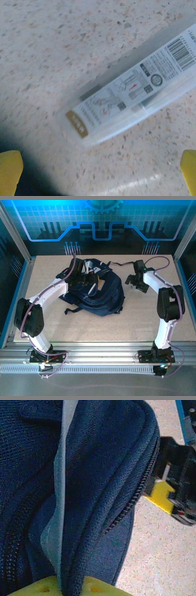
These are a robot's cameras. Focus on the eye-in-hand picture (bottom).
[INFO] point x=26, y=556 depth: 10.9 centimeters
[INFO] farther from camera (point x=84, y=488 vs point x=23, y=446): Point x=23, y=446
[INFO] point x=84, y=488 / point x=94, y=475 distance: 0.7 centimeters
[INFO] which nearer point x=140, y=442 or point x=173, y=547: Point x=140, y=442
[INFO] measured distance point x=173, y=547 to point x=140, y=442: 46.8 centimeters
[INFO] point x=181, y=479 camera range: 26.4 centimeters
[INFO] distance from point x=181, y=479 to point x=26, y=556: 19.9 centimeters
